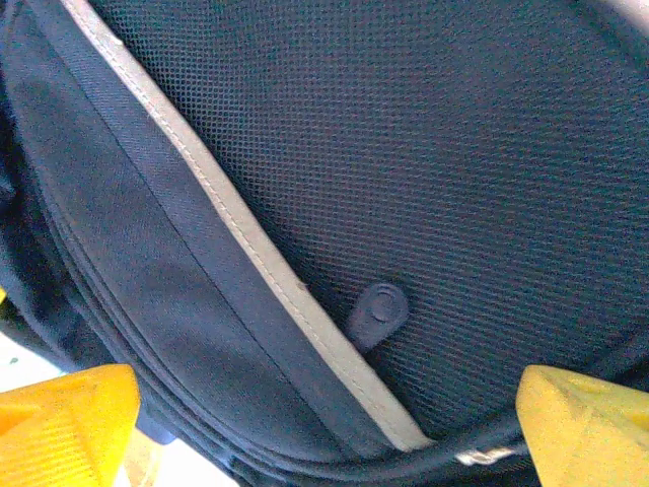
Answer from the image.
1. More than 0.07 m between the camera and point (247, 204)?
yes
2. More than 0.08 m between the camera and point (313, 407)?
yes
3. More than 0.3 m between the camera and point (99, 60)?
no
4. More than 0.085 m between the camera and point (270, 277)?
yes
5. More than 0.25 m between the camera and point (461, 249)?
no
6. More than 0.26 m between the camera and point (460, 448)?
no
